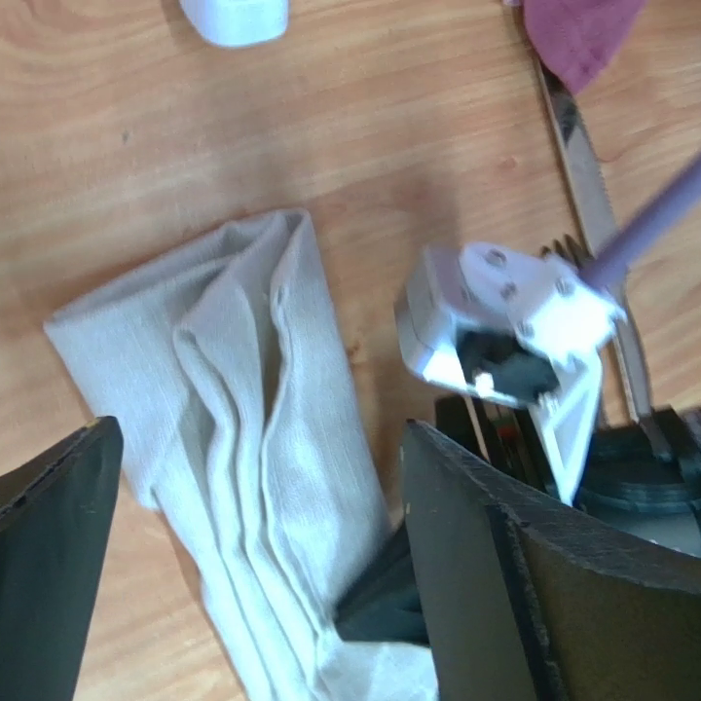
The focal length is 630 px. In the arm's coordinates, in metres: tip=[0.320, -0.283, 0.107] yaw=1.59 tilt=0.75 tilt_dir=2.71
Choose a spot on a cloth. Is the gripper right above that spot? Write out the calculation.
Cloth: at (200, 349)
Spot straight below the gripper: (169, 359)
Gap right in the image ≈ 0.010 m
Gap up in the image ≈ 0.004 m
Image right, in the arm's axes = (cos(yaw), sin(yaw)) = (cos(1.59), sin(1.59)) = (-0.019, 1.000)
Image up, in the arm's axes = (-sin(yaw), cos(yaw)) = (-1.000, -0.019)
Move = gap right · image right + gap up · image up = 0.010 · (-0.019, 1.000) + 0.004 · (-1.000, -0.019) = (-0.004, 0.010) m
New position = tip + move = (0.320, -0.283) + (-0.004, 0.010) = (0.316, -0.273) m
Length of the move = √((-0.004)² + 0.010²) = 0.011 m
Lined up (within 0.02 m)? 0.011 < 0.02, so yes
